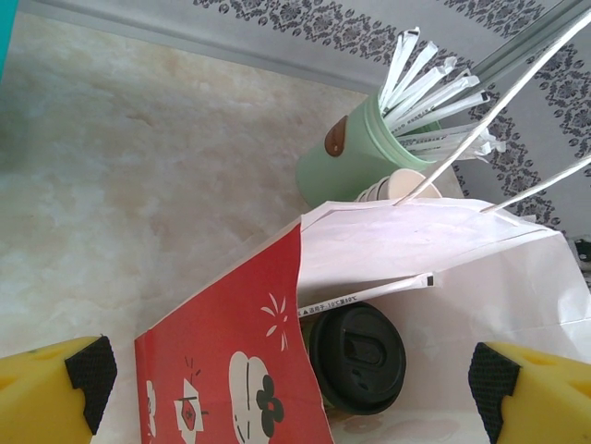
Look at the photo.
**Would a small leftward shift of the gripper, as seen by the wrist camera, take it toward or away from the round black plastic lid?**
Away from

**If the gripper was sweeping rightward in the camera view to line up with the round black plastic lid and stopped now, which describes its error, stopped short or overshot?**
Stopped short

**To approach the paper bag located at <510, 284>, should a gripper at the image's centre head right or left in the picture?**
Right

